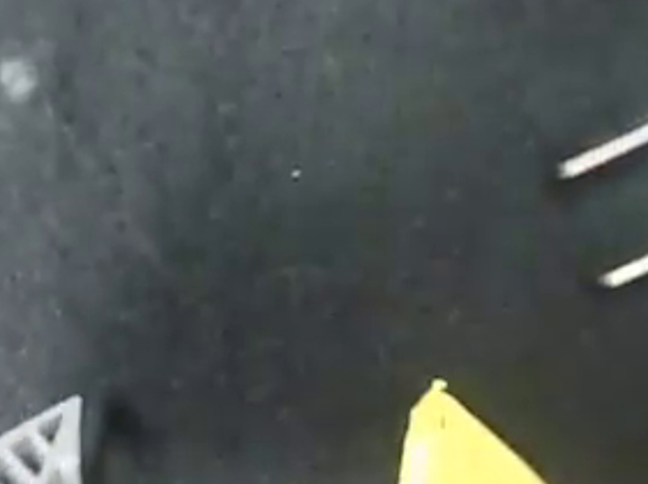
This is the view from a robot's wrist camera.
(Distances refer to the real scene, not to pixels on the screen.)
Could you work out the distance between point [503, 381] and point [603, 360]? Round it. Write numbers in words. one centimetre
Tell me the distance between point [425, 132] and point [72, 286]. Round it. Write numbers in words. four centimetres
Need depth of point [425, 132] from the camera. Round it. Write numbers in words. twelve centimetres
